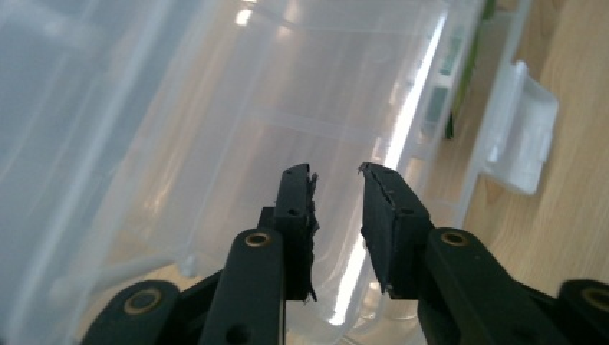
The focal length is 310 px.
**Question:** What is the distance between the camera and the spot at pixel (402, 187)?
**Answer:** The depth is 9.0 cm.

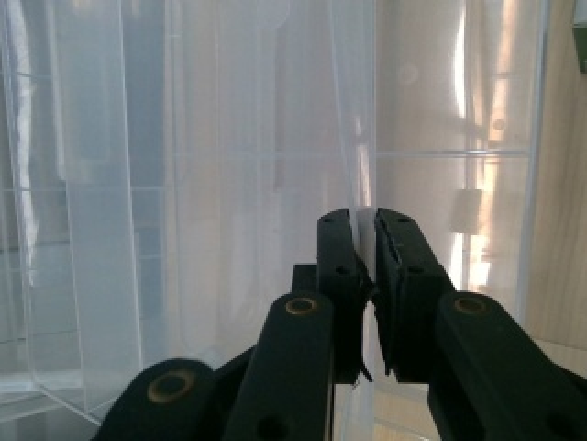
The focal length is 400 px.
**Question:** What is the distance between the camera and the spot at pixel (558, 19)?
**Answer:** The depth is 21.9 cm.

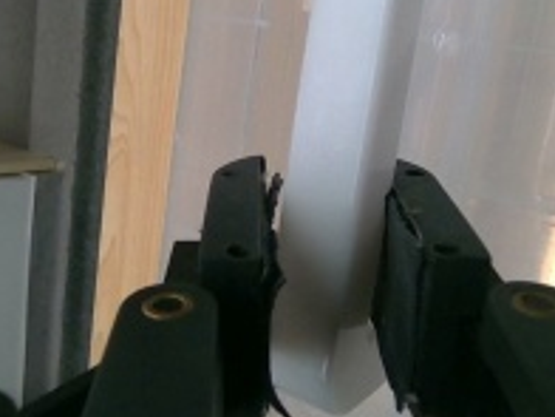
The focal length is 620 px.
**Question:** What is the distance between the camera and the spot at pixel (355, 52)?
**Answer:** The depth is 9.0 cm.

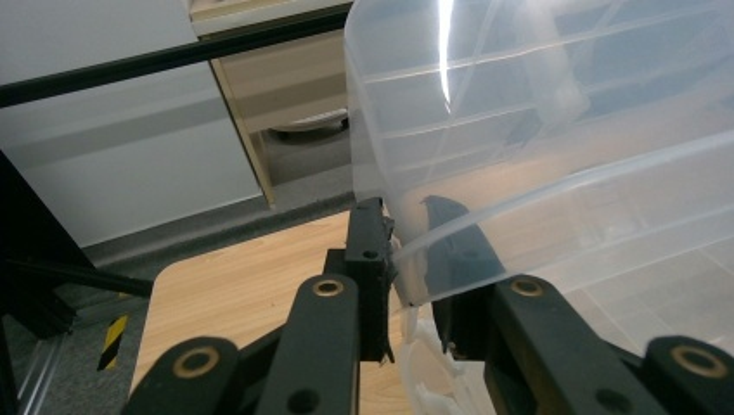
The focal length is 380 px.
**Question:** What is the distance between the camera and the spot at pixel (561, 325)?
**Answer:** The depth is 6.3 cm.

